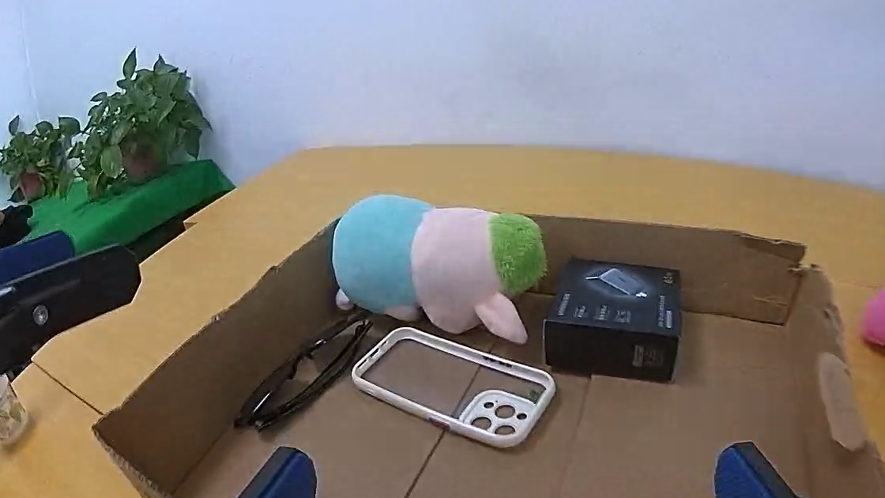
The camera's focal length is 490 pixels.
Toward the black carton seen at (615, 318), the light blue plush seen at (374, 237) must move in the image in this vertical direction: down.
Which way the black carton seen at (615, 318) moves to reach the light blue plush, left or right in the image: left.
